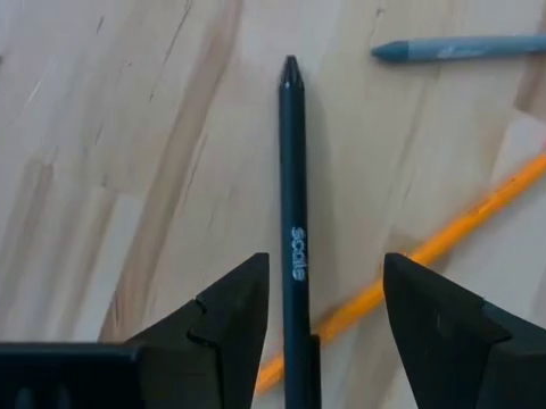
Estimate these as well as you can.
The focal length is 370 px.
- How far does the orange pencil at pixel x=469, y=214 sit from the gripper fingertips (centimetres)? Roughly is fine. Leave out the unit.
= 8
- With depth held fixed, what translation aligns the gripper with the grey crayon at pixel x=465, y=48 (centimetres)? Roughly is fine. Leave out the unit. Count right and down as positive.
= [6, -7]
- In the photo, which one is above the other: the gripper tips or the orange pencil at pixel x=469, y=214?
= The orange pencil at pixel x=469, y=214.
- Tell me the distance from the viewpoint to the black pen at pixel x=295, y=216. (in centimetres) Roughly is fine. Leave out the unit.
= 14
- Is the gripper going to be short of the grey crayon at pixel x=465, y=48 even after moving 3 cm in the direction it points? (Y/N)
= Y.
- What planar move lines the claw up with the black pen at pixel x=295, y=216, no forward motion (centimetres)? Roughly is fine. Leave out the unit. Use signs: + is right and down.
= [-1, -1]
